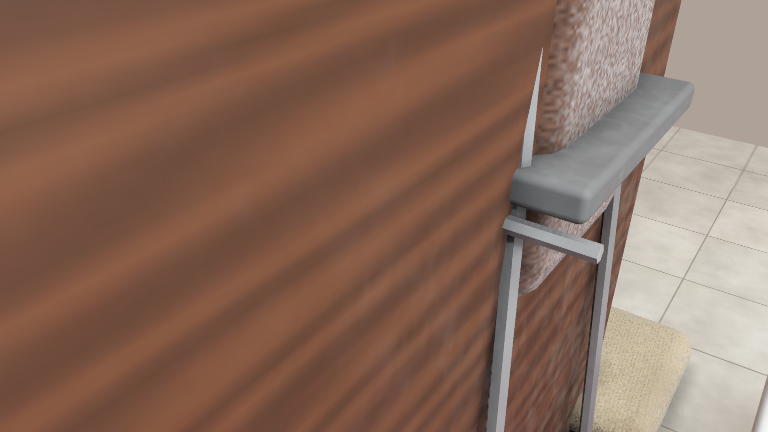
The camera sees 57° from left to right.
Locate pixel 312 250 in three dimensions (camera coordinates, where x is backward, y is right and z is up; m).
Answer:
(-0.445, -0.045, -0.022)

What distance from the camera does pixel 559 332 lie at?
1.09m

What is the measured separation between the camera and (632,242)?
211.8 centimetres

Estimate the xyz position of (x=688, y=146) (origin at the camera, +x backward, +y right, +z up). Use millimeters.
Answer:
(-2800, 1199, 274)

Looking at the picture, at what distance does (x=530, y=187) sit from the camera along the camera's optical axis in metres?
0.70

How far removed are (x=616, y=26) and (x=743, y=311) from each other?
4.302ft

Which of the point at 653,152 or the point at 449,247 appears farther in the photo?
the point at 653,152

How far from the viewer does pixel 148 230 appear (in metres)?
0.33

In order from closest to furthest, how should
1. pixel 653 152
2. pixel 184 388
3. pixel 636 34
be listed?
pixel 184 388
pixel 636 34
pixel 653 152

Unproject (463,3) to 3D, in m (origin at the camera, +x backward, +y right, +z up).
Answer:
(-0.516, 0.058, 0.154)

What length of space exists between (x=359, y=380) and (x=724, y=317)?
5.020ft

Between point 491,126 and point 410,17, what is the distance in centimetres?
19.0

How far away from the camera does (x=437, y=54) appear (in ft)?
1.66

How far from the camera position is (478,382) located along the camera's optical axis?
0.82 meters

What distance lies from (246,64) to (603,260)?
0.89 metres

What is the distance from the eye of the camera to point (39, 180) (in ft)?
0.89

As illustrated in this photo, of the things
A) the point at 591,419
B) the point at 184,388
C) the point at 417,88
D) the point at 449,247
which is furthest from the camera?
the point at 591,419

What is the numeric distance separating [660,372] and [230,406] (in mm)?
1261

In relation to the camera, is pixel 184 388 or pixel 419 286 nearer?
pixel 184 388

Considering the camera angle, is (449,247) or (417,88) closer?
(417,88)

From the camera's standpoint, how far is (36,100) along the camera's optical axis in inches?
10.26

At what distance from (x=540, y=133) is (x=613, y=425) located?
83.3 centimetres

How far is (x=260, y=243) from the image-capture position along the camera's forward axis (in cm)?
39.8
